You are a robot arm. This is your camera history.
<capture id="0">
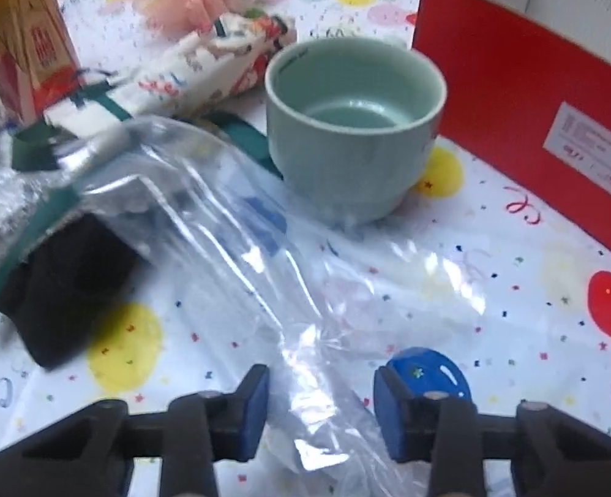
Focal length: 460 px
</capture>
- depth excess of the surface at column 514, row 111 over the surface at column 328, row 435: 70 mm
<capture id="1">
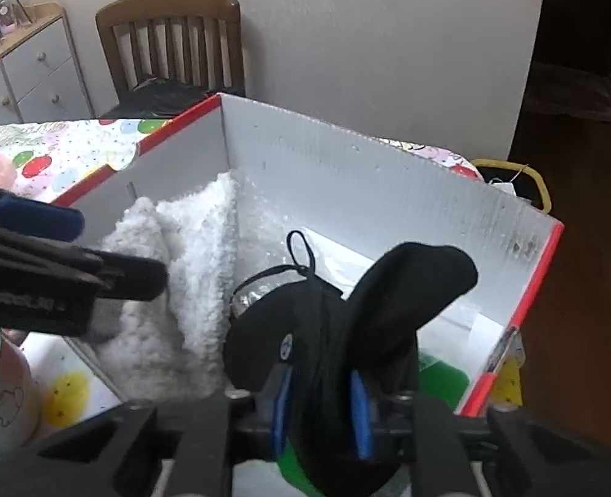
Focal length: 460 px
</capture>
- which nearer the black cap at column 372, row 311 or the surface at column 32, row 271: the surface at column 32, row 271
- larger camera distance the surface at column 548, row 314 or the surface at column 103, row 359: the surface at column 548, row 314
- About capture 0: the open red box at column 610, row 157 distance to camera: 198 mm
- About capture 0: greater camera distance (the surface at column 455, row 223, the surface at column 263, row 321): the surface at column 455, row 223
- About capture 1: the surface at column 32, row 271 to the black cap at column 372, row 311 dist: 114 mm
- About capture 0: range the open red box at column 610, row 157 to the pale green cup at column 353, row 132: 142 mm
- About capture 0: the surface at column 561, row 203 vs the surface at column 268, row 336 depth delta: 47 mm
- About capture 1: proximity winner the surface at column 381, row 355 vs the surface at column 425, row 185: the surface at column 381, row 355
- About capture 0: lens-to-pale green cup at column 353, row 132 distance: 180 mm
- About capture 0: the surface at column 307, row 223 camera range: 241 mm
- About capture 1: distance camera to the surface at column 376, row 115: 1207 mm
